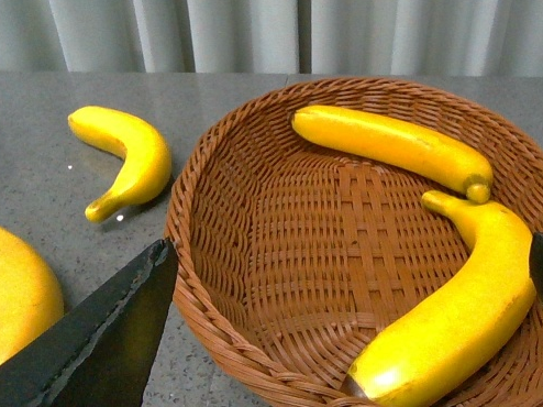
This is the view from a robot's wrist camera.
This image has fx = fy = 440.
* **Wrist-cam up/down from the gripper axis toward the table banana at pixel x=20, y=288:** down
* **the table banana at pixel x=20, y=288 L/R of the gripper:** left
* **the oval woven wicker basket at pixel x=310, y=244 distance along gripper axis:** 161 mm
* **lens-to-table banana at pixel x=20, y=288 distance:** 247 mm
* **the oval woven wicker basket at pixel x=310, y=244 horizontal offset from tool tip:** left 5 mm
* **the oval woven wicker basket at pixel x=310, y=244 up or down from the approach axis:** down
